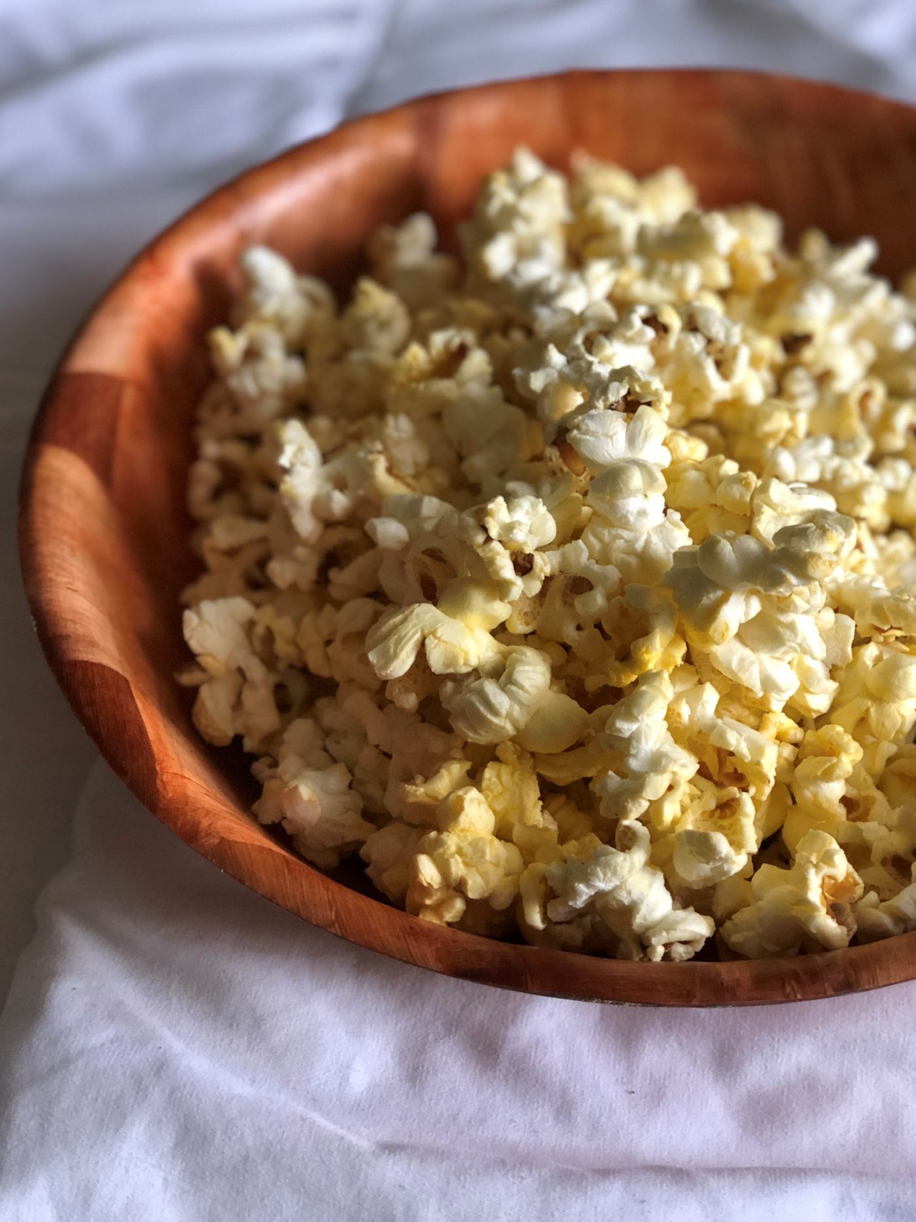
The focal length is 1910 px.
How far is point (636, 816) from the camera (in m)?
0.405
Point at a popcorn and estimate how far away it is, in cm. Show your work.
Location: (799, 903)
Opposite edges: (737, 951), (849, 864)
Apparent span = √((849 - 737)² + (951 - 864)²) = 142 px
Real span ≈ 3.0 cm
Distance = focal length × real span / apparent span = 1910 × 3.0 / 142 = 40.4 cm
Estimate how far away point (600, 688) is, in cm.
42.7
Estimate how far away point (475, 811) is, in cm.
41.2
